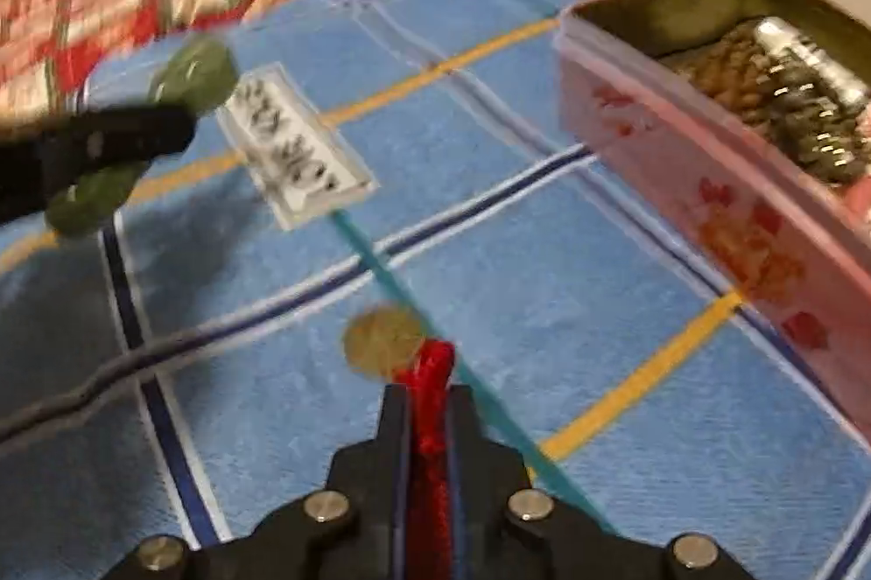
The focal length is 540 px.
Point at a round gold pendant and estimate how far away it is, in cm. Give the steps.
Position in the image: (382, 339)
Edge pixels: (359, 373), (402, 305)
Apparent span = √((402 − 359)² + (373 − 305)²) = 80 px
Real span ≈ 2.3 cm
Distance from the camera = focal length × real span / apparent span = 540 × 2.3 / 80 = 15.5 cm
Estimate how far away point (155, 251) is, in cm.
16.8
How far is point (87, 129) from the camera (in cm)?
11.3
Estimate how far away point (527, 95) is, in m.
0.210
